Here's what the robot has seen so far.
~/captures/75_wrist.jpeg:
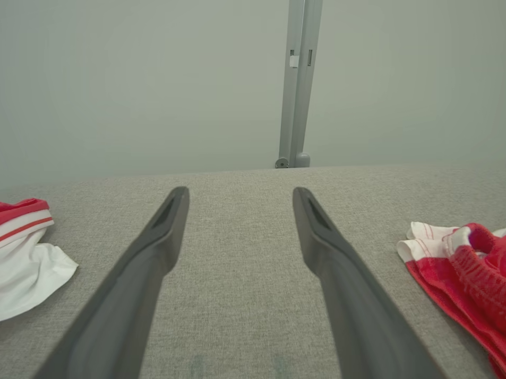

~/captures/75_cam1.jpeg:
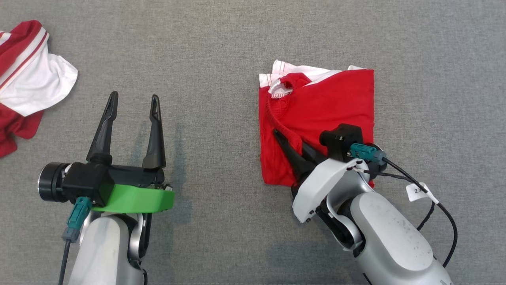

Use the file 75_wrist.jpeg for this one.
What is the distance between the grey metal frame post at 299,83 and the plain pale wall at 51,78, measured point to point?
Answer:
Around 55.5 centimetres
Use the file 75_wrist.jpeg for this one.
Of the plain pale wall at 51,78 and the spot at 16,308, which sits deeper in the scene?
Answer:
The plain pale wall at 51,78
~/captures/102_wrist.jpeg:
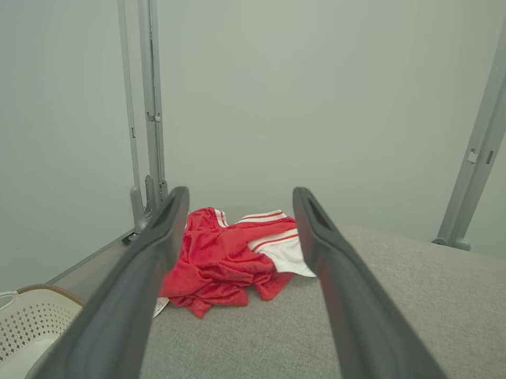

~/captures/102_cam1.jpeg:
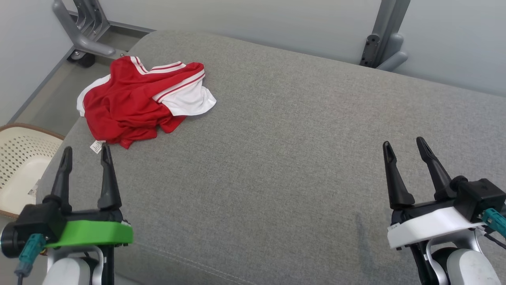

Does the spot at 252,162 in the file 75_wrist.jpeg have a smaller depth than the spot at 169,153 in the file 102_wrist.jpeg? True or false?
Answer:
True
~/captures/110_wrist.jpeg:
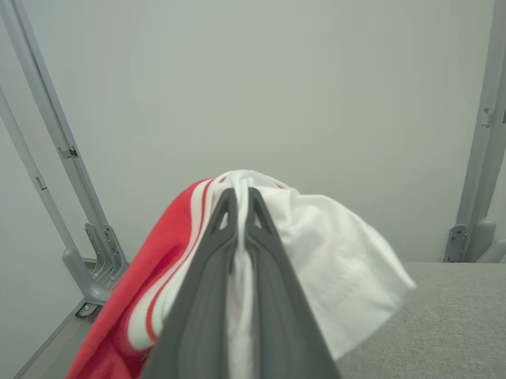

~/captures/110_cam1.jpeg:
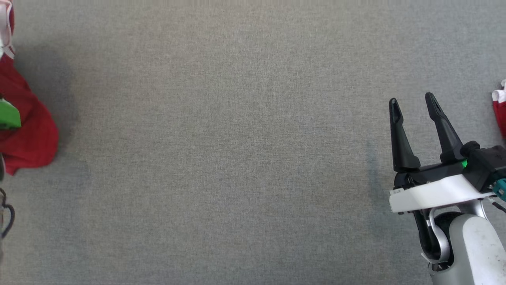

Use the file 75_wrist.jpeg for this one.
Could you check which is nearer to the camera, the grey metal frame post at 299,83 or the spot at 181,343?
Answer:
The spot at 181,343
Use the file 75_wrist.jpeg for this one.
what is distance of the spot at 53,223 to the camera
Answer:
Around 25.9 centimetres
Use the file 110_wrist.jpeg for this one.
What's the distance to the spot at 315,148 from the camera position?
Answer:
Around 59.5 centimetres
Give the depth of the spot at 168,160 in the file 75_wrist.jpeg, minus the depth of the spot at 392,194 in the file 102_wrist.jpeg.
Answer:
-12.4 centimetres
